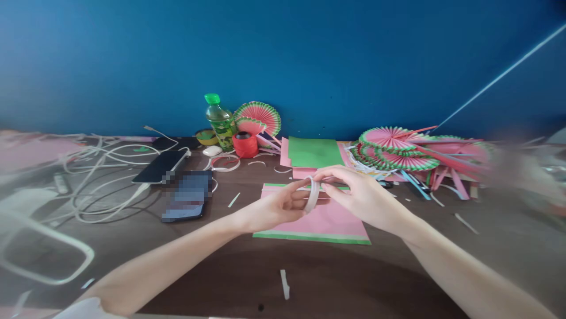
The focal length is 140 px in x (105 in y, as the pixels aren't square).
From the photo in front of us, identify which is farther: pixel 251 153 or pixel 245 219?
pixel 251 153

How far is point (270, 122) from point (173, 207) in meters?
0.358

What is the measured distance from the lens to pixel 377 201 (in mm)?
157

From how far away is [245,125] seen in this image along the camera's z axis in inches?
15.80

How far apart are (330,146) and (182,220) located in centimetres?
46.5

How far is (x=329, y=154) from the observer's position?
1.444ft

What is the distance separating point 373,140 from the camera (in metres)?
0.392

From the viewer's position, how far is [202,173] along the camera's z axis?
37.5 centimetres

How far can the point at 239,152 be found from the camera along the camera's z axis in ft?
1.344

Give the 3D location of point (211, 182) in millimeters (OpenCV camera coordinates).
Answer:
(-170, 73, 357)

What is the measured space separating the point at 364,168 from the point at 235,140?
14.70 inches

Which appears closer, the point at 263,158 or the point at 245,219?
the point at 245,219

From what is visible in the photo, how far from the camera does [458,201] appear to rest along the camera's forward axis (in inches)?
12.73

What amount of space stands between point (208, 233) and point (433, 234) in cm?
24.6

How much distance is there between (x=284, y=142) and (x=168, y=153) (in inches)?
13.59

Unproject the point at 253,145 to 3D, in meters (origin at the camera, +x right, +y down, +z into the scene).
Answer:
(-0.070, -0.061, 0.405)

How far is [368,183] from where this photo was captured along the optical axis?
0.164 metres

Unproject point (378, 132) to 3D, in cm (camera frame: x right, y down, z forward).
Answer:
(29.6, -11.2, 41.5)

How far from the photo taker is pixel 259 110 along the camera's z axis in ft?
1.267

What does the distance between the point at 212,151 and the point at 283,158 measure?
0.228m

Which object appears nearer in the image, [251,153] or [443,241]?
[443,241]
